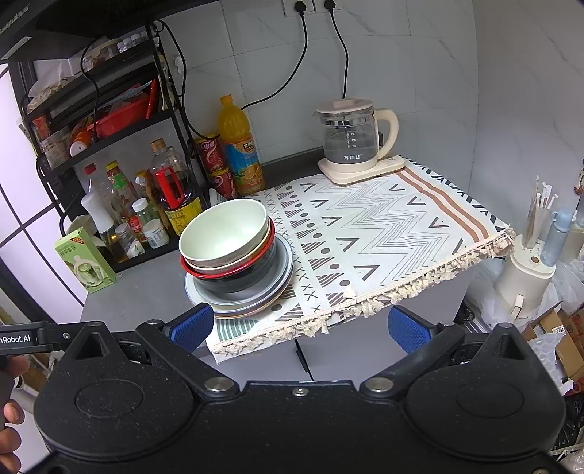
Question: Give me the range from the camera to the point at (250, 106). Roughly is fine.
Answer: 0.66 meters.

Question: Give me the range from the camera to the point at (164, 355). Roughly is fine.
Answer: 0.06 meters.

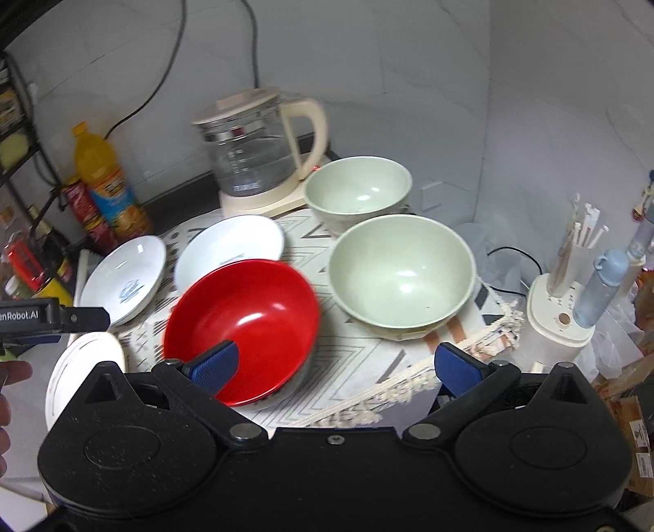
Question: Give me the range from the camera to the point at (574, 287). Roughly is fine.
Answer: 0.57 meters.

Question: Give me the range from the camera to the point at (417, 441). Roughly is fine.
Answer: 0.05 meters.

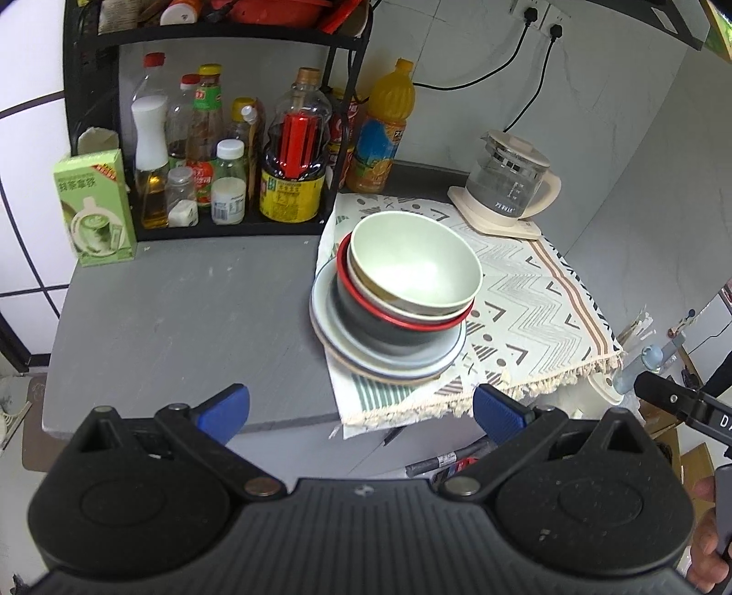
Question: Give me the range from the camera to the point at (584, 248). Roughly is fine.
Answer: 1.15 meters.

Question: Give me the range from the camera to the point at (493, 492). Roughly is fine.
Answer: 0.06 meters.

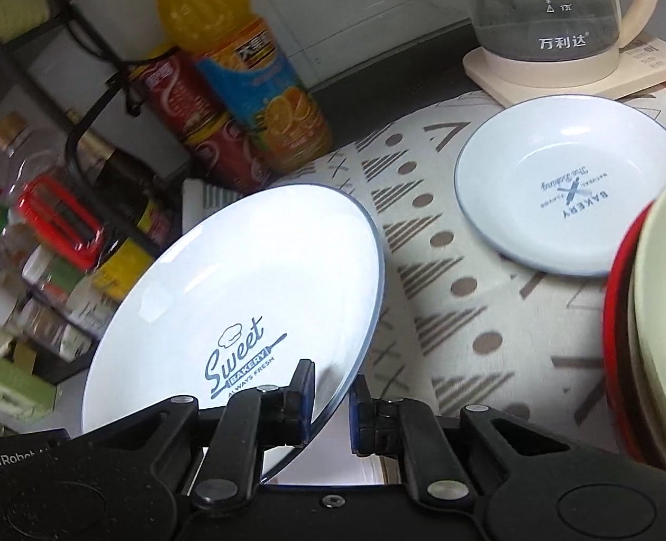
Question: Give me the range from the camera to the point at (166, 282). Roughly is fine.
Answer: 0.23 meters.

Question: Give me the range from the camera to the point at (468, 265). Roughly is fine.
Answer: 0.24 meters.

